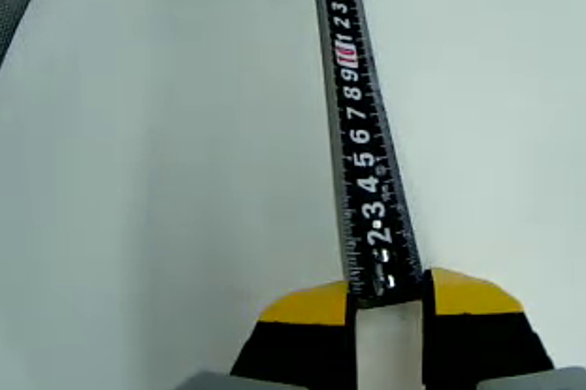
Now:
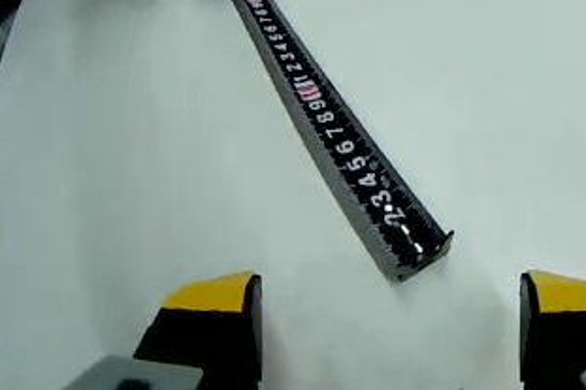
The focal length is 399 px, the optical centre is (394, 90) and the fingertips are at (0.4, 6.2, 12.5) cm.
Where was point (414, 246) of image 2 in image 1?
[383, 279]
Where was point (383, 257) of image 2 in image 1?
[349, 277]
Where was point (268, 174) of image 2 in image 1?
[275, 143]
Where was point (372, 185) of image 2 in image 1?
[370, 191]
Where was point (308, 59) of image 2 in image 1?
[360, 20]
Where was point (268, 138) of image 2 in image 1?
[293, 95]
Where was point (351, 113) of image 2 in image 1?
[380, 102]
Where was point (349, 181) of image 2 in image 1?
[347, 177]
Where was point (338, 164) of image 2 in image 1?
[344, 152]
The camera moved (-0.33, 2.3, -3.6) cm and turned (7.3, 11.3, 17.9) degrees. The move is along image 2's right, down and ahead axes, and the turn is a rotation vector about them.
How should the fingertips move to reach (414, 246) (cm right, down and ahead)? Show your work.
Same point in image 1: (383, 279)
Lens distortion: too large to triangulate
Depth by eye ~ 13.9 cm
Right of the camera ~ 0.7 cm
Down from the camera ~ 5.7 cm
Offset = (right, down, depth) - fingertips = (0.7, 5.7, 13.9) - (0.4, 6.2, 12.5) = (0.3, -0.5, 1.4) cm
Is that point where the fingertips would close? maybe
